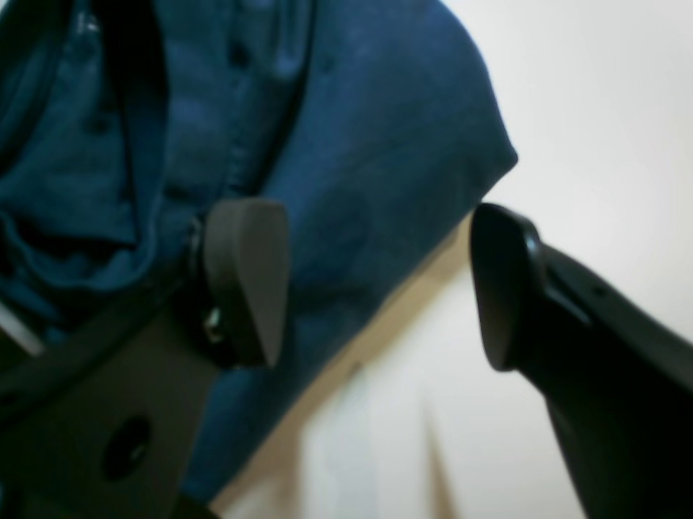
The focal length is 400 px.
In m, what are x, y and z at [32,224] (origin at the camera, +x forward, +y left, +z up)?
(0.149, 0.111, 0.012)

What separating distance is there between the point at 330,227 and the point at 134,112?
9.4cm

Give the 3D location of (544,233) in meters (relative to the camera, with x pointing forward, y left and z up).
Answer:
(0.200, -0.104, 0.014)

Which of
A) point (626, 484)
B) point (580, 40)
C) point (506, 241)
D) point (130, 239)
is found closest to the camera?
point (626, 484)

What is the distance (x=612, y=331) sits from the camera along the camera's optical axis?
6.0cm

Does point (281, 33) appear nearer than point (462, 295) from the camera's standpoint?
Yes

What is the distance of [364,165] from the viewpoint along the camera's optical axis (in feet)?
0.418

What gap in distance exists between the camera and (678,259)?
20.6 cm

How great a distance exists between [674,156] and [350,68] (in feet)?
0.669

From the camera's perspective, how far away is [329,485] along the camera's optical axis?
18.5cm

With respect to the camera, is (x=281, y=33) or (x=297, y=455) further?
(x=297, y=455)

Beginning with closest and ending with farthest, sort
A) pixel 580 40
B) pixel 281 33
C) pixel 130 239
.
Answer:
pixel 281 33, pixel 130 239, pixel 580 40

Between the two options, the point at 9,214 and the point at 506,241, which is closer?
the point at 506,241

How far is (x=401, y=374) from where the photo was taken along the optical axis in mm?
191

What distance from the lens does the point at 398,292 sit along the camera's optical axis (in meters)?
0.192

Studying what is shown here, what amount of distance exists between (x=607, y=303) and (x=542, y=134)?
16.7 centimetres

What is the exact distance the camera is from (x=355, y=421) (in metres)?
0.188

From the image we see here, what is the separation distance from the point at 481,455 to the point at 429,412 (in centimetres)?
3.5

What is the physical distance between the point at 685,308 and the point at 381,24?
221 millimetres

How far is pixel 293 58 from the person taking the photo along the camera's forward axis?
0.124 m

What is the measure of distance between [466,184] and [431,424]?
11.9 cm

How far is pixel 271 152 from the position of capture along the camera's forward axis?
0.135 meters

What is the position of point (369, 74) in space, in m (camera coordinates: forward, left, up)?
(0.123, -0.008, 0.058)
